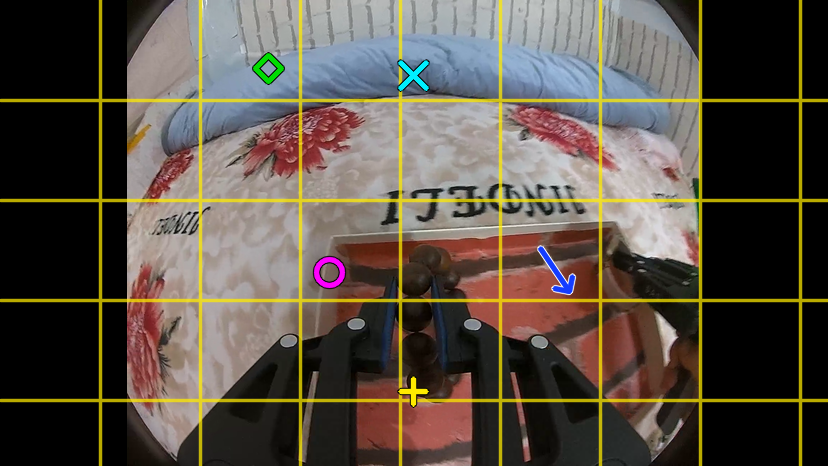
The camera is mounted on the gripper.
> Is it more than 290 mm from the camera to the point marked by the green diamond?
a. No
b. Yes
b
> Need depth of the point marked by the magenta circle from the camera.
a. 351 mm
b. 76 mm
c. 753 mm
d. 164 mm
d
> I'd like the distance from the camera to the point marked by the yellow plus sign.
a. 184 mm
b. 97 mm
b
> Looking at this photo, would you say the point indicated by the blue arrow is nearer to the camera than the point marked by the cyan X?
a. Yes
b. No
a
